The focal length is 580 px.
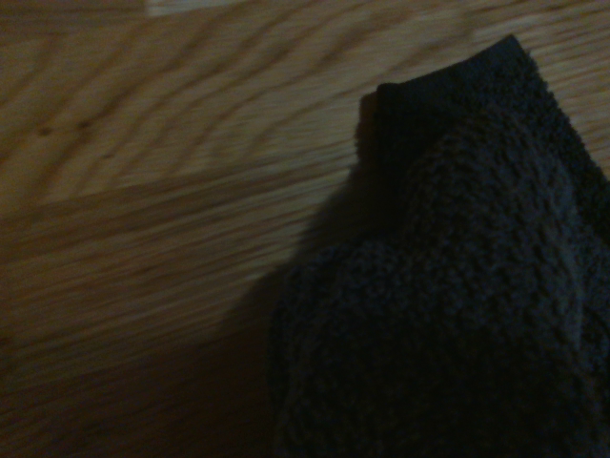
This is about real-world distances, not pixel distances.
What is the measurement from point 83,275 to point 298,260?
0.212ft

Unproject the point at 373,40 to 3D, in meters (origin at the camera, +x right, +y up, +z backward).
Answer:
(0.022, 0.060, -0.190)

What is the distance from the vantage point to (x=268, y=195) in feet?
0.596

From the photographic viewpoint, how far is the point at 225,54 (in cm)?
18.5

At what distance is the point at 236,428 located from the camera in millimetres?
173

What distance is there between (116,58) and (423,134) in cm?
9.8

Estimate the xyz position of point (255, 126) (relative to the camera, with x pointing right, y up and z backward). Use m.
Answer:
(-0.016, 0.031, -0.183)

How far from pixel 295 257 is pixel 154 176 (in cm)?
5.0

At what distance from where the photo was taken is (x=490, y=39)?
0.193 metres

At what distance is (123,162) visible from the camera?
0.585ft

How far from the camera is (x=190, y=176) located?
18.0 centimetres

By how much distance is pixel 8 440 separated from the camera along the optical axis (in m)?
0.167

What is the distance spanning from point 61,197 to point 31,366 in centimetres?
5.0

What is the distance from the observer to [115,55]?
0.596 ft

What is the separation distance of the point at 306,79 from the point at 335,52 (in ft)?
0.043

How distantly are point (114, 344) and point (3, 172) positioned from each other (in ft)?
0.203

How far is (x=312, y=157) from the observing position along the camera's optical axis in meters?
0.184

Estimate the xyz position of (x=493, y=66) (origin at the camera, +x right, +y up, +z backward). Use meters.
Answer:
(0.059, 0.050, -0.185)
